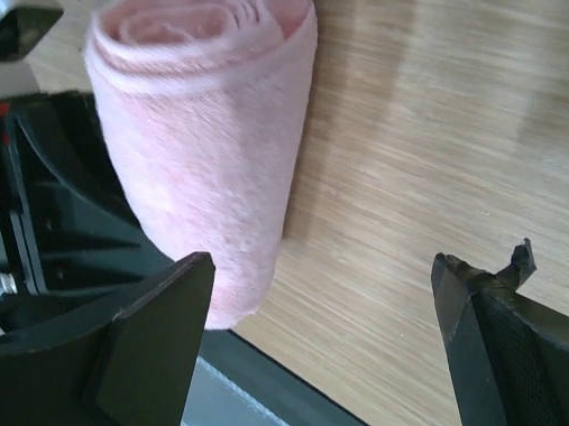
- Is the pink towel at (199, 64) left or right of the gripper, and by how much?
- Left by 4.5cm.
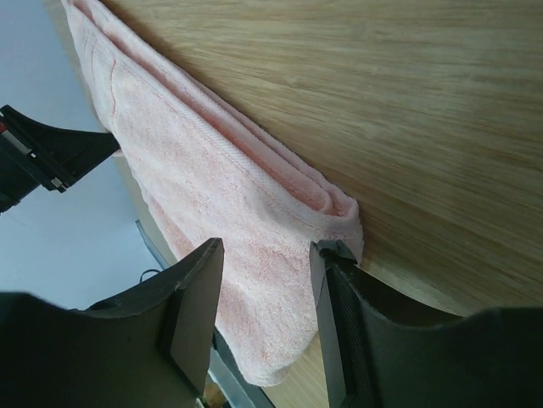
- Is the pink towel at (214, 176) left or right of the gripper, and by how much?
- Left by 3.0cm.
